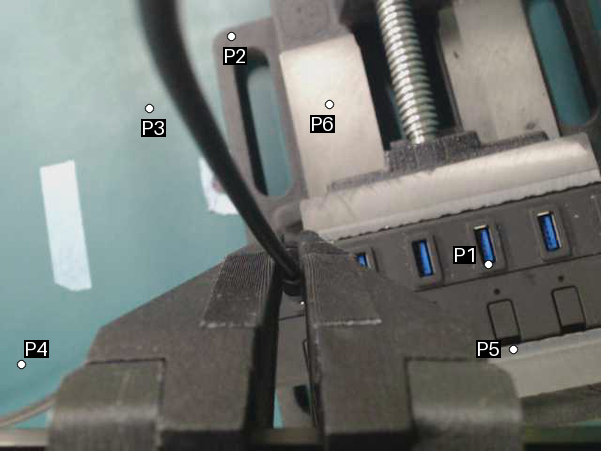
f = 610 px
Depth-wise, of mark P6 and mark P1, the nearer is mark P1.
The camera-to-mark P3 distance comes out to 29.2 centimetres.
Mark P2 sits 28.1 centimetres from the camera.
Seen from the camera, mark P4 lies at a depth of 28.4 centimetres.
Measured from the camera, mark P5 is 19.5 centimetres away.
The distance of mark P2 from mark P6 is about 6.7 centimetres.
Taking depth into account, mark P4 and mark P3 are 13.4 centimetres apart.
